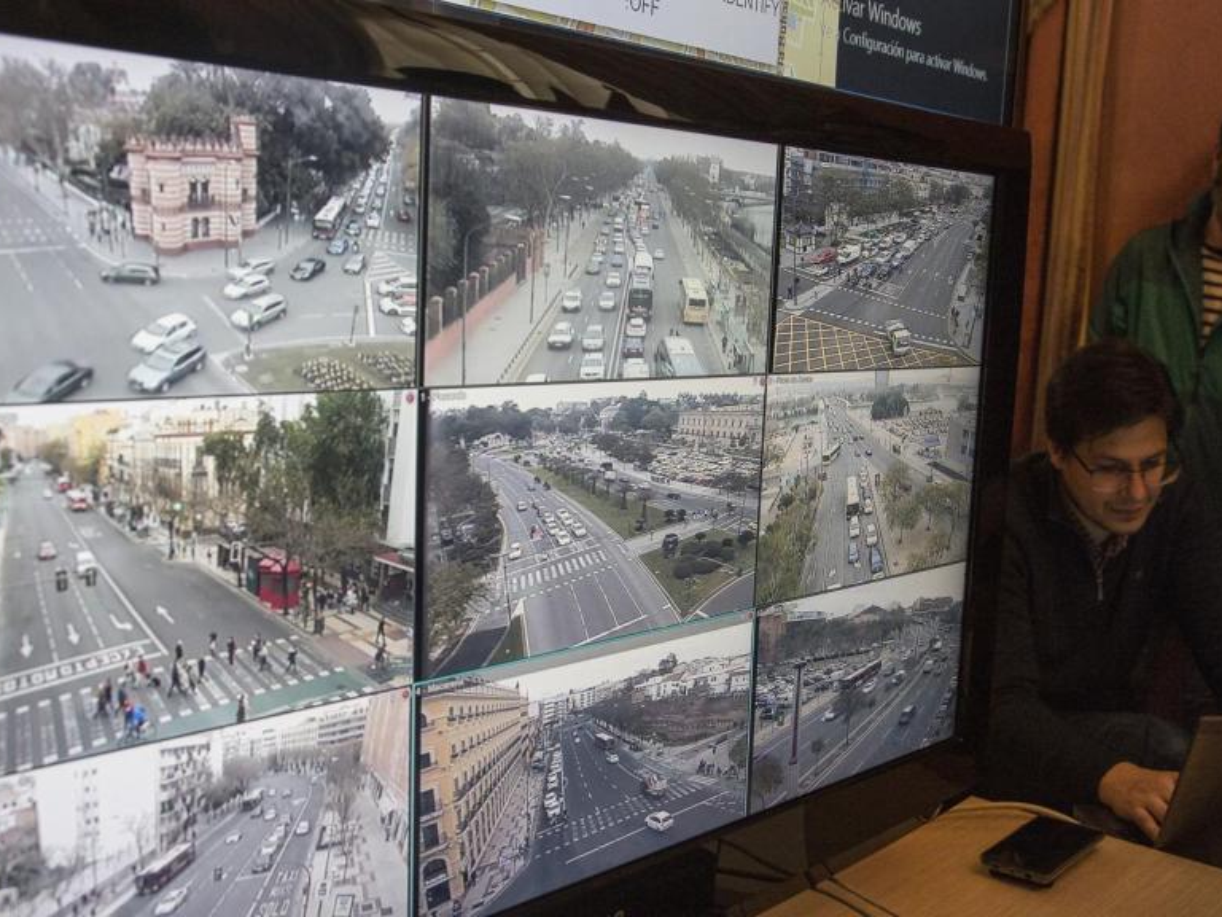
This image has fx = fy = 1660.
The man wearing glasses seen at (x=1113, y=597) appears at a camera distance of 224.6cm.
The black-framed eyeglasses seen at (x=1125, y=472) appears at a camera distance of 214.3cm.
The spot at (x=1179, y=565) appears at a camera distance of 228.1cm.
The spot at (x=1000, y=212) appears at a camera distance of 154.4cm.
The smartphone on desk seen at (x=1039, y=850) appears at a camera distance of 165.9cm.
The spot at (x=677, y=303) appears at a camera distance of 131.7cm.
